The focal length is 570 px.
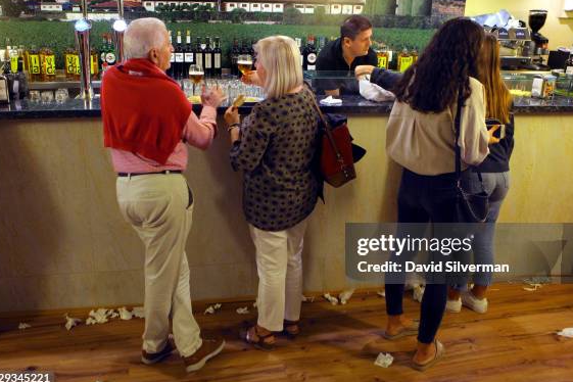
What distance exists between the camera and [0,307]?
10.2ft

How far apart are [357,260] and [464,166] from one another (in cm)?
112

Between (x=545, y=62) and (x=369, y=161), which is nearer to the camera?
(x=369, y=161)

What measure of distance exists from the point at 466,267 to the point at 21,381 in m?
2.29

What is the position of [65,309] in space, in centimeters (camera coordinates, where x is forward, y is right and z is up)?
(318, -122, -66)

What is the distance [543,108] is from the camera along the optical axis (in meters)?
3.22

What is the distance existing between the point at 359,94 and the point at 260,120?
118 centimetres

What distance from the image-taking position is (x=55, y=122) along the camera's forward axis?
9.21 ft

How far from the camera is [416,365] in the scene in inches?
108

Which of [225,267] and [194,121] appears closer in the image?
[194,121]

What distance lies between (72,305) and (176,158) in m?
1.34

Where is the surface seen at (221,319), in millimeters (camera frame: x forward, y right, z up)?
(3171, -360, -706)

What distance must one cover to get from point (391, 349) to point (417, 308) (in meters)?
0.49

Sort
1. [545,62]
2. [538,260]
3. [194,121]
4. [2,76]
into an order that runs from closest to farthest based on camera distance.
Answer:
1. [194,121]
2. [2,76]
3. [538,260]
4. [545,62]

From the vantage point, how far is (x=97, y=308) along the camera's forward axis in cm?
320

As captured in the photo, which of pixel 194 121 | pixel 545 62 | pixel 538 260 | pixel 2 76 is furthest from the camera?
pixel 545 62

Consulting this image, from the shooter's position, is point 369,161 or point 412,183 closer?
point 412,183

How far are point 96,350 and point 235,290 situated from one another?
827 millimetres

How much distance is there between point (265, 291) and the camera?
9.08 feet

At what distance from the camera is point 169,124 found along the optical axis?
2.23m

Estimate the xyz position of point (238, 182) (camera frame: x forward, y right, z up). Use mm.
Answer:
(3081, -258, 47)

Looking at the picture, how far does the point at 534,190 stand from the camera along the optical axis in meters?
3.48

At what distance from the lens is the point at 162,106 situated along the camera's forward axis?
221 cm
